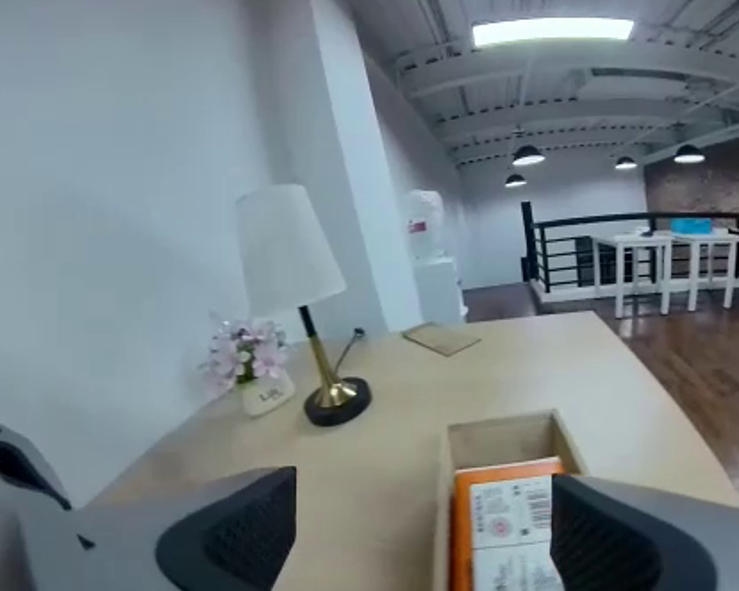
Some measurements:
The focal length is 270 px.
* **range to the open wooden container at (509,434) (cm):** 21.5
* **depth to the orange tissue pack at (509,579) (cm):** 8.4
* **depth reading for point (611,357) (cm):** 34.8
* **point (340,456) distance from viewpoint (cm):** 34.2
* **Euclidean distance the open wooden container at (509,434) to point (247,236) (cm):** 42.6
* **camera-nearest of point (423,524) and point (388,307):** point (423,524)
